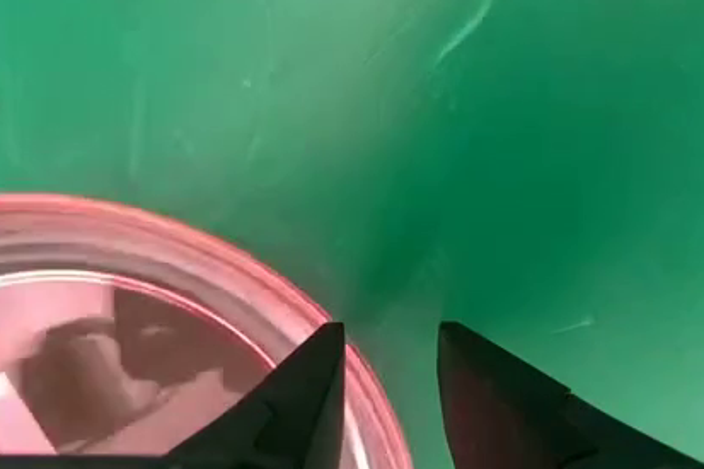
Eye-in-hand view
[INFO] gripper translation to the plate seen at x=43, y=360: left 0.082 metres / down 0.016 metres / forward 0.020 metres
